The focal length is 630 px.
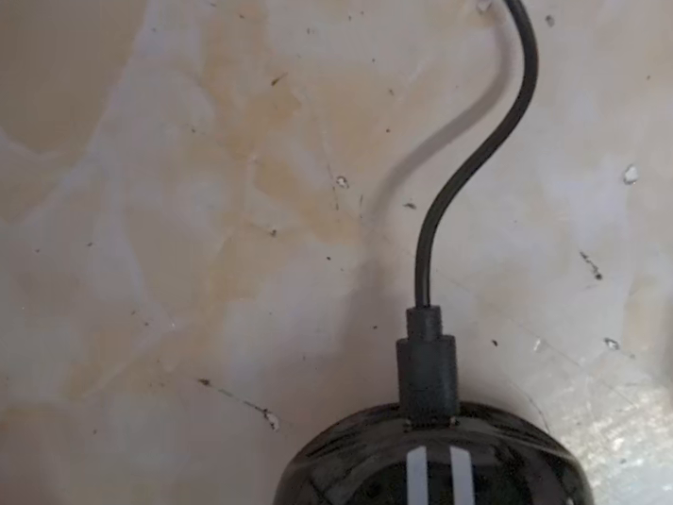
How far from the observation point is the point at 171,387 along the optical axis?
0.122 meters

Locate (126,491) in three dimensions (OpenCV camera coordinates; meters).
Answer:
(-0.039, 0.043, 0.123)

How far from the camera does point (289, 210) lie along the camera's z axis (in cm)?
12.0

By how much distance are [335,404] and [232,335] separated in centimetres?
2.3

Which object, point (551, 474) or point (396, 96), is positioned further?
point (396, 96)

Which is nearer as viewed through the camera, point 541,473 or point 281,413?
point 541,473

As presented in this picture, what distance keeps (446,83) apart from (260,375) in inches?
2.41

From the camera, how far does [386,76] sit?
11.7 cm

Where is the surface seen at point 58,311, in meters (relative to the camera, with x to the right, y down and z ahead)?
(-0.050, 0.011, 0.123)

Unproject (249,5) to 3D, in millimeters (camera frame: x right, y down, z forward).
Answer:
(-15, -41, 119)

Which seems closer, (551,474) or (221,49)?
(551,474)

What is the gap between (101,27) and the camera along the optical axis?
0.121 meters

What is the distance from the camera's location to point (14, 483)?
125mm

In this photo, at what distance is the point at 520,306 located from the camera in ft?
0.382

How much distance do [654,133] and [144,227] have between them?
0.314 ft

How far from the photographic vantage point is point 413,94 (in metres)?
0.117

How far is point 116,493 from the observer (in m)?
0.124

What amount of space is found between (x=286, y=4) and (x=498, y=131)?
0.044 m

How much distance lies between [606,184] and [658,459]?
0.051 meters

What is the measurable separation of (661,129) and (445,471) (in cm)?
7.2

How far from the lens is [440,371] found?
101mm
